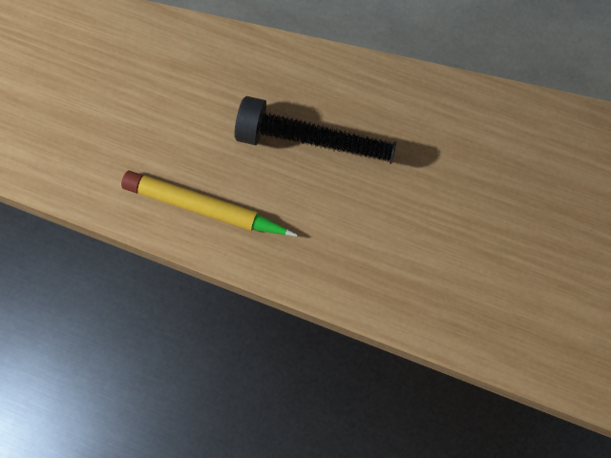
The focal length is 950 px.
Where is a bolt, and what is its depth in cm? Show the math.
Location: (305, 133)
Endpoints: (237, 117), (394, 152)
Size in pixels = √((394 − 237)² + (152 − 117)²) = 161 px
Real size ≈ 10.3 cm
Depth = focal length × real size / size in pixels = 950 × 10.3 / 161 = 60.8 cm
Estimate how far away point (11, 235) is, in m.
1.47
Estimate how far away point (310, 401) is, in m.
1.41
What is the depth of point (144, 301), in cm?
144.5
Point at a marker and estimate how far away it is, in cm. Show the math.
Location: (200, 203)
Endpoints: (122, 178), (296, 235)
Size in pixels = √((296 − 122)² + (235 − 178)²) = 183 px
Real size ≈ 11.9 cm
Depth = focal length × real size / size in pixels = 950 × 11.9 / 183 = 61.8 cm
